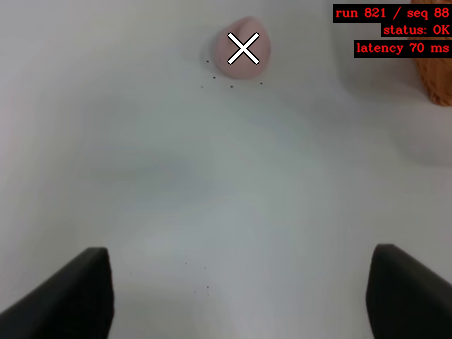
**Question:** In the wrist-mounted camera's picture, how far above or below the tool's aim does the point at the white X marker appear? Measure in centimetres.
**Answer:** 5 cm up

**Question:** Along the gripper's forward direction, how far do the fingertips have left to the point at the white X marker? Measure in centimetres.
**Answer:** About 35 cm

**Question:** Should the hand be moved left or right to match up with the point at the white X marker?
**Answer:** Right

